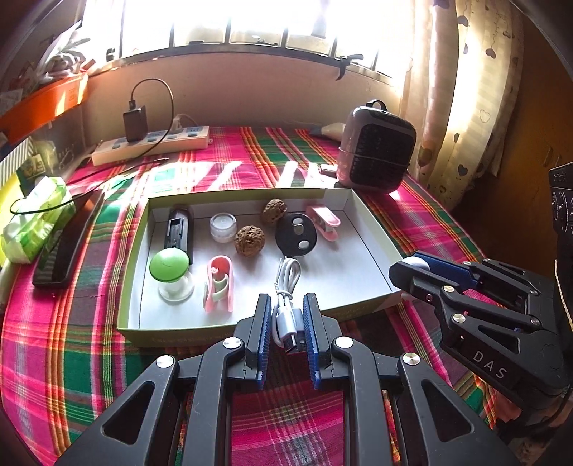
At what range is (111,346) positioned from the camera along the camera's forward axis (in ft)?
0.401

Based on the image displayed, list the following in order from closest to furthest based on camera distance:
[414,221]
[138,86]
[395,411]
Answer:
[395,411] < [414,221] < [138,86]

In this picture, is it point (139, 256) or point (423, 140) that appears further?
point (423, 140)

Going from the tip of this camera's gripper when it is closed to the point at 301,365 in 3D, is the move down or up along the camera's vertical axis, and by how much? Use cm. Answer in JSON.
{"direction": "down", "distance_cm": 5.6}

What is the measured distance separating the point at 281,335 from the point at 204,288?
0.100m

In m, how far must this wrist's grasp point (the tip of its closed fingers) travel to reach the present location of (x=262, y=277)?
0.068

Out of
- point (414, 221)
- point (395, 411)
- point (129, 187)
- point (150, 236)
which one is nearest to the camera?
point (395, 411)

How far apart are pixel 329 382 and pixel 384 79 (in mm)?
746

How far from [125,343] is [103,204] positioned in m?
0.209

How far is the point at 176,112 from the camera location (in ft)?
1.393

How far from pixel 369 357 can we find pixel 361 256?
175mm

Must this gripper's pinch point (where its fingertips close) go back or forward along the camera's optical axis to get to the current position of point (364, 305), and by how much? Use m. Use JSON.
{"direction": "forward", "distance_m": 0.029}

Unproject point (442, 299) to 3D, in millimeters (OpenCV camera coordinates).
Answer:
(87, 31, 98)

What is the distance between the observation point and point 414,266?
12.7 cm

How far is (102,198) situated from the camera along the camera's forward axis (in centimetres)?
22.4

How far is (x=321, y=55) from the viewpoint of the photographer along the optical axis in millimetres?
410

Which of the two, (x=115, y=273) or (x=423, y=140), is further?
(x=423, y=140)

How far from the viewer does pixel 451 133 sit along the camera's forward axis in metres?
0.566

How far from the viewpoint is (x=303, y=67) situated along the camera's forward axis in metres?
0.426

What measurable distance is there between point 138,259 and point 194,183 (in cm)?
15.5

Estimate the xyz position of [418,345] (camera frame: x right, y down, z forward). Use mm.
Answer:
(125, 96, 166)

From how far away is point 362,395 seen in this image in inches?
1.98

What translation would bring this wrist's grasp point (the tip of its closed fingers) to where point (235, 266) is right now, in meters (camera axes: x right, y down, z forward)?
(-0.046, -0.014, 0.068)

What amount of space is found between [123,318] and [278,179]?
0.889 ft

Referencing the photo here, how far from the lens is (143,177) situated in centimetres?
27.9

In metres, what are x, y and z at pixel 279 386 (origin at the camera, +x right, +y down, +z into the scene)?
(-0.005, 0.102, 0.134)

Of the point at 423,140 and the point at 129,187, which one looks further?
the point at 423,140
